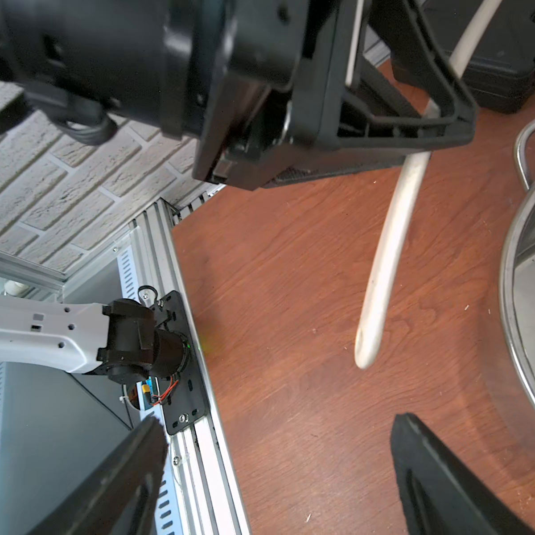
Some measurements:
up or down in the cam view to aim at the black case at column 516, row 69 Answer: Up.
can u tell if the black case at column 516, row 69 is left or right of gripper Answer: Right.
Forward gap along the approach axis between gripper tips and the black case at column 516, row 69 (m)? Answer: 0.341 m.
